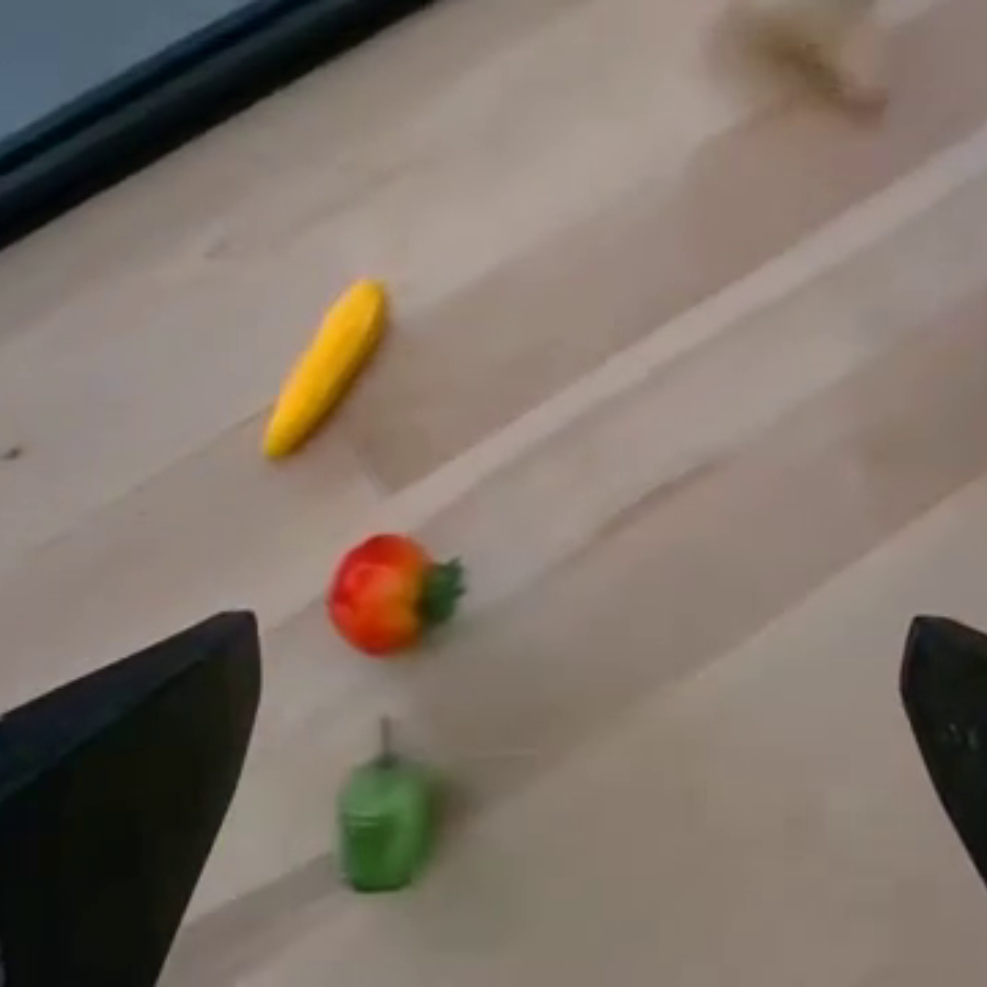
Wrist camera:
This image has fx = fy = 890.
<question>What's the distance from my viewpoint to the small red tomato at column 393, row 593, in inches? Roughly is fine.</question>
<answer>It's roughly 9 in from the lens.</answer>
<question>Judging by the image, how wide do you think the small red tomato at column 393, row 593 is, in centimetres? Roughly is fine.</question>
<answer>Best guess: 3 cm.</answer>
